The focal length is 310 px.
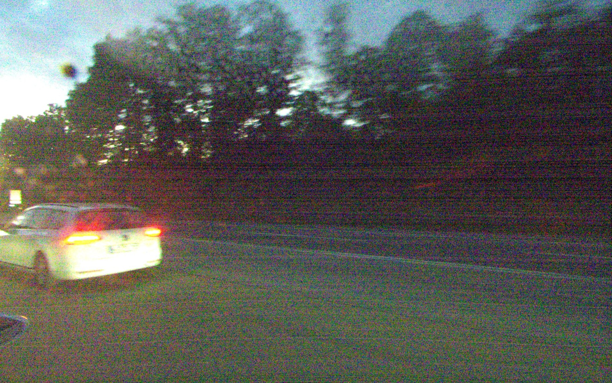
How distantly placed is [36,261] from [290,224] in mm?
16709

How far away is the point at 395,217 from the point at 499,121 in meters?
14.9

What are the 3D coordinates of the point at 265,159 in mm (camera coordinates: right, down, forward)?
(-5830, -5086, 43998)

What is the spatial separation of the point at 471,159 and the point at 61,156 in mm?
86565

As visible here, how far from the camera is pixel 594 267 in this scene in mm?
7260

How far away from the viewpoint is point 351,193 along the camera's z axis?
2569cm

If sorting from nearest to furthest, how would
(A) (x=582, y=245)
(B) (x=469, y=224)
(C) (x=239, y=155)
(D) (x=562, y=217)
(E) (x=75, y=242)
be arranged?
(E) (x=75, y=242) < (A) (x=582, y=245) < (D) (x=562, y=217) < (B) (x=469, y=224) < (C) (x=239, y=155)

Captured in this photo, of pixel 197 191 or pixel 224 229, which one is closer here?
pixel 224 229

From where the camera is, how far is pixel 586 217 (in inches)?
646

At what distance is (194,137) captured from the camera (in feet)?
133

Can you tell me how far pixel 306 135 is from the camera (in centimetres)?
6211

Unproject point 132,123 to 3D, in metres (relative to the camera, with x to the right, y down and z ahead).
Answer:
(-28.56, -11.58, 51.41)

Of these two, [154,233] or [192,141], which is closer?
[154,233]

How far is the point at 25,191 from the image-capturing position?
65722 mm

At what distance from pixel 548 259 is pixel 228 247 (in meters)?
9.29

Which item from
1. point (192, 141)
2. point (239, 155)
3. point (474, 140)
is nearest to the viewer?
point (474, 140)

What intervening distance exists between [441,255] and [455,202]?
13.6 m

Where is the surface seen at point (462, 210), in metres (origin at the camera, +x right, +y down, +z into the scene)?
(9.96, 0.78, 19.92)

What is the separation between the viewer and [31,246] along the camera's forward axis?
5545mm

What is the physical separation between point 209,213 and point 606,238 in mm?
26682

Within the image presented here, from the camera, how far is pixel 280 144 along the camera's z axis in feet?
127

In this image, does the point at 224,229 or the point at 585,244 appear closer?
the point at 585,244

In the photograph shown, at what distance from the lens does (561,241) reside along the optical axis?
12568mm
